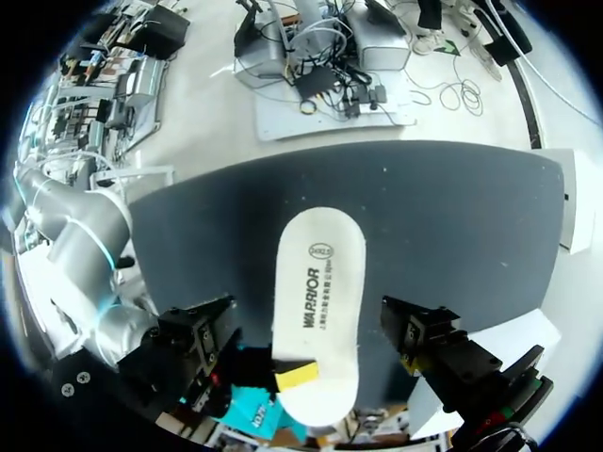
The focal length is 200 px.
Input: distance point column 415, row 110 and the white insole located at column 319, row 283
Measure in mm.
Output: 1068 millimetres
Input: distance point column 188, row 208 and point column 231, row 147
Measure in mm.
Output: 853 millimetres
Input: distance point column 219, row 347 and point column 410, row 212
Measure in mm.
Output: 276 millimetres
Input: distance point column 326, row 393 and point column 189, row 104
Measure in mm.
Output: 1635 millimetres
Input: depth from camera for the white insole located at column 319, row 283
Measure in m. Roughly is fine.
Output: 0.15 metres
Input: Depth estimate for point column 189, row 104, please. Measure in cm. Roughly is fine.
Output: 100 centimetres
